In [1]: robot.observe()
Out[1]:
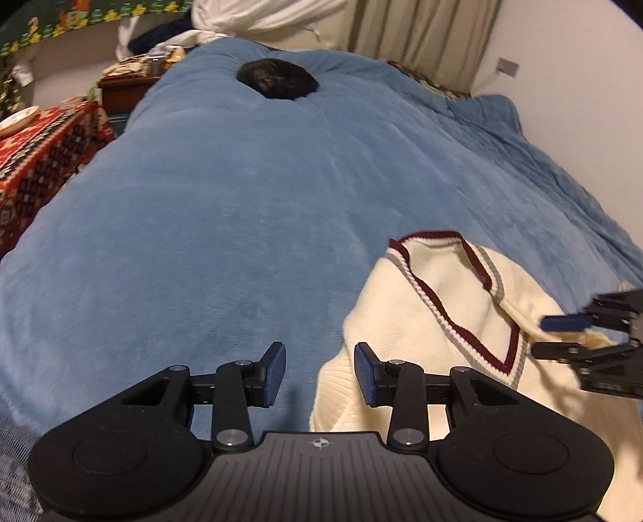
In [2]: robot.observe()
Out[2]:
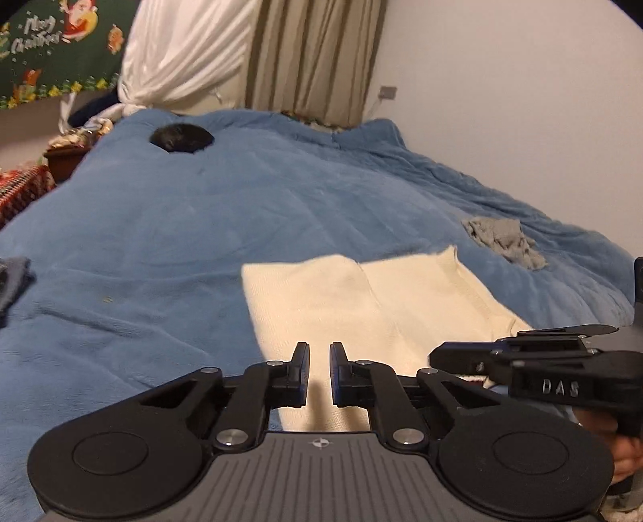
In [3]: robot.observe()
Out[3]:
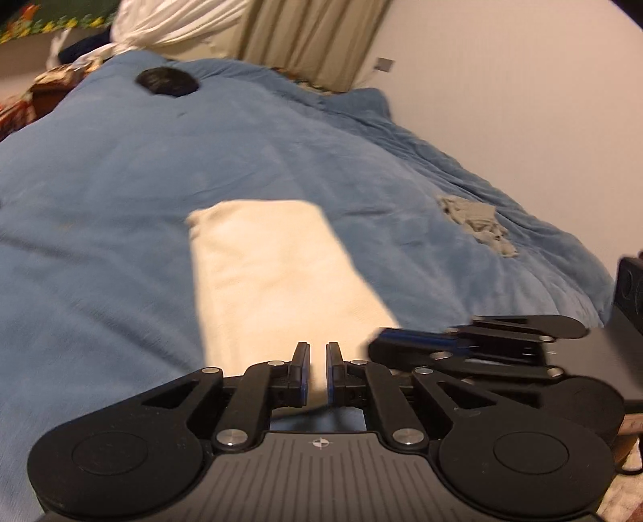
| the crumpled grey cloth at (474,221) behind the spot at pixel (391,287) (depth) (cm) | 29.4 |
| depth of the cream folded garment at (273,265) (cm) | 23.2 |
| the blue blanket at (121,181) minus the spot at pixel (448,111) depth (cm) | -88.0 |
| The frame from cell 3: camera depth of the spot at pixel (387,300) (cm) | 28.2 |
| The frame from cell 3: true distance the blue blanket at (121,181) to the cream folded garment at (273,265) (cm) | 25.7 |
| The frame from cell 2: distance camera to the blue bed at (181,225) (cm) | 41.4 |
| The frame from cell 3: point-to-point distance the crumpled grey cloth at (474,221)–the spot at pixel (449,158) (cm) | 70.2 |
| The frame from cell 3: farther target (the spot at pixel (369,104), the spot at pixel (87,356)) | spot at pixel (369,104) |
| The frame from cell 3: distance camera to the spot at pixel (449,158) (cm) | 112.9 |
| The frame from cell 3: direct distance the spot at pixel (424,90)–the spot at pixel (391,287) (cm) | 148.6 |
